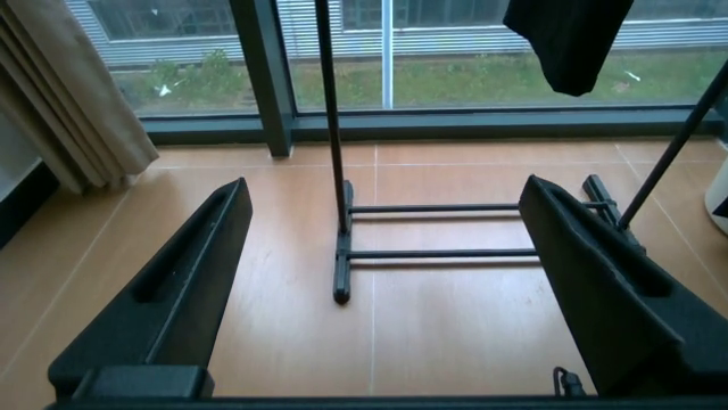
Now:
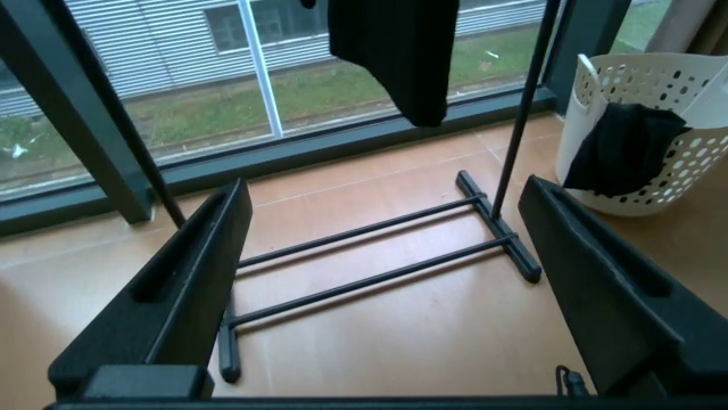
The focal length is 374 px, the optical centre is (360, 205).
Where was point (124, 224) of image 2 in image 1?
[268, 155]
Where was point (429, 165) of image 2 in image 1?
[556, 163]
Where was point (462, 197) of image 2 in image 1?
[587, 200]
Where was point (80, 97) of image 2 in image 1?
[267, 37]
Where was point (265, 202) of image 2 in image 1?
[388, 162]
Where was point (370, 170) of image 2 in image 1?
[494, 155]
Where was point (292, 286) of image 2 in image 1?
[405, 240]
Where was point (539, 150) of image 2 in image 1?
[687, 174]
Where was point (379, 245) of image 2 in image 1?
[493, 224]
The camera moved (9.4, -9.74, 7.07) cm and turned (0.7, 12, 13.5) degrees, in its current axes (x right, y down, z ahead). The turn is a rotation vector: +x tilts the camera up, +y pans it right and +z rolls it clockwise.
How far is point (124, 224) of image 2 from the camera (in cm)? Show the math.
Match in image 1: (268, 155)
Lens distortion: small
Corrected for the turn = (268, 155) rotated by (-0.7, -12, -13.5) degrees = (170, 190)
Disparity in x = 170 - 124 = 46 px
Pixels from centre = 170 - 360 = -190 px
Depth = (focal length × move right - pixels from centre × move ahead) / disparity = (374 × 9.4 - (-190) × 7.07) / 46 = (3515.6 - (-1343.3)) / 46 = 4858.9 / 46 = 105.6 cm
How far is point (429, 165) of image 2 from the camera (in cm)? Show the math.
Match in image 1: (556, 163)
Lens distortion: small
Corrected for the turn = (556, 163) rotated by (-0.7, -12, -13.5) degrees = (452, 138)
Disparity in y = 138 - 165 = -27 px
Pixels from centre = 138 - 205 = -67 px
Depth = (focal length × move down - pixels from centre × move ahead) / disparity = (374 × (-9.74) - (-67) × 7.07) / (-27) = (-3642.76 - (-473.69)) / (-27) = -3169.07 / (-27) = 117.4 cm
